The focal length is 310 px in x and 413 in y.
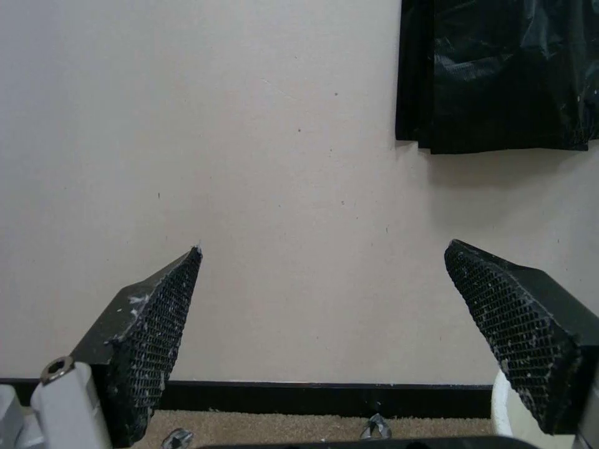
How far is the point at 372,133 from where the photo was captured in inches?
19.43

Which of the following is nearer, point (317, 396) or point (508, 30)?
point (508, 30)

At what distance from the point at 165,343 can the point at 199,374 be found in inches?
23.44

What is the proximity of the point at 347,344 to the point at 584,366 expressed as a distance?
532 mm

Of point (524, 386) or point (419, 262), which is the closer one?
point (524, 386)

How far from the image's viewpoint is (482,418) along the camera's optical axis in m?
0.581

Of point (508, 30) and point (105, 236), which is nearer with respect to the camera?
point (508, 30)

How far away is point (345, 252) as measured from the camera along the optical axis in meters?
0.543

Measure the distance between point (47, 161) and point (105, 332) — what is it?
0.640 metres

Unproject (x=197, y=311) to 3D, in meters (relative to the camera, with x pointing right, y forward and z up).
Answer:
(-0.198, 0.596, -0.124)

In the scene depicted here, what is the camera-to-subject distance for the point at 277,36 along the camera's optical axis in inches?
18.64

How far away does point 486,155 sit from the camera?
19.18 inches

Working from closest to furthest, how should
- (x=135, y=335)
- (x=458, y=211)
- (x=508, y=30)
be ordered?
(x=135, y=335) < (x=508, y=30) < (x=458, y=211)

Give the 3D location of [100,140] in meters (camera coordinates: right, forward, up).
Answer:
(-0.353, 0.537, 0.115)

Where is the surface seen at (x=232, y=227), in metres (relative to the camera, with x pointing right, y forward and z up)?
(-0.120, 0.551, -0.001)

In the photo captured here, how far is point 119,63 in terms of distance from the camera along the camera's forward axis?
1.656 feet

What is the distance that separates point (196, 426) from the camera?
625mm

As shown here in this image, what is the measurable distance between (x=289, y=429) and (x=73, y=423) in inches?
23.75

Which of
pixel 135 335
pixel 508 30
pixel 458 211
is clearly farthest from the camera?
pixel 458 211

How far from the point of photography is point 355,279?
1.814ft

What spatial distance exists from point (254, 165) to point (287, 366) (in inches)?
12.03

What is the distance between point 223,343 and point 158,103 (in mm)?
357

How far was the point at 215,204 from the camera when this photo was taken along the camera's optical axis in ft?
1.784
